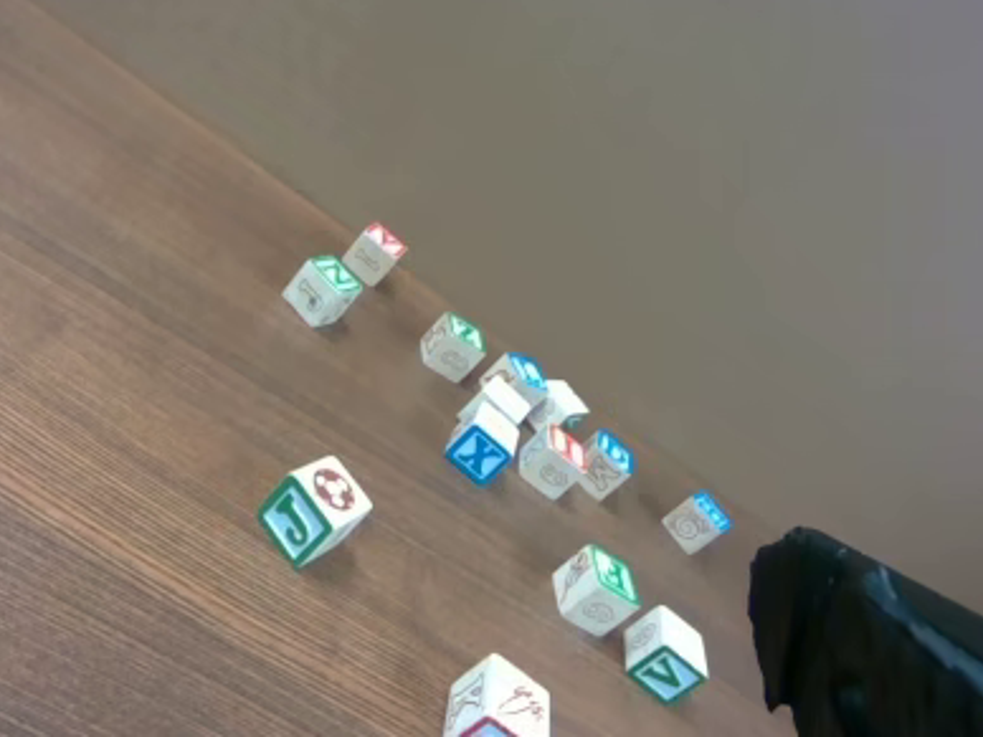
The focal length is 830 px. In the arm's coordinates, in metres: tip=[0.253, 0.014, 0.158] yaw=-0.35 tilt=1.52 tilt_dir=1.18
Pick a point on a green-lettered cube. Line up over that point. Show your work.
Green-lettered cube: pixel (320, 510)
Spot straight below the gripper: below the picture
Gap right in the picture ~ 0.080 m
Gap up in the picture ~ 0.176 m
Picture right, in the arm's axes = (cos(yaw), sin(yaw)) = (cos(-0.35), sin(-0.35)) = (0.939, -0.343)
Picture up, in the arm's axes = (-sin(yaw), cos(yaw)) = (0.343, 0.939)
Move = gap right * picture right + gap up * picture up = 0.080 * (0.939, -0.343) + 0.176 * (0.343, 0.939) = (0.135, 0.138) m
Goal = tip + move = (0.253, 0.014) + (0.135, 0.138) = (0.388, 0.152) m
Distance to move = sqrt(0.135**2 + 0.138**2) = 0.193 m
Lined up to begin with (within 0.02 m)? 0.193 >= 0.02, so no
